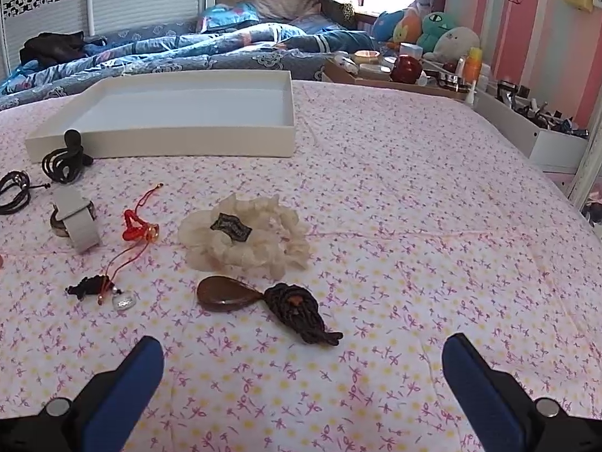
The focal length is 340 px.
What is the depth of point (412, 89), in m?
0.669
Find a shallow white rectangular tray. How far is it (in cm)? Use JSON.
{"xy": [222, 113], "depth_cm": 41.3}
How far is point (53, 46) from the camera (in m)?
1.548
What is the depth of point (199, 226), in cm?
22.5
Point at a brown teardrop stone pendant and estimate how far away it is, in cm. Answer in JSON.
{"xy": [219, 293], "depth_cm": 19.2}
